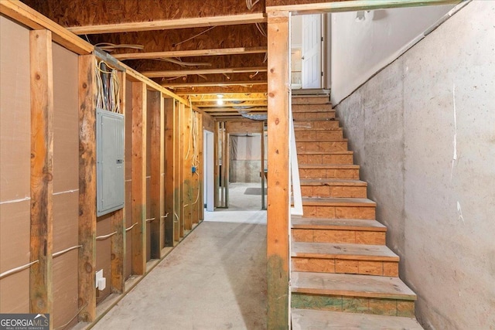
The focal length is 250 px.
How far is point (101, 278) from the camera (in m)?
2.107
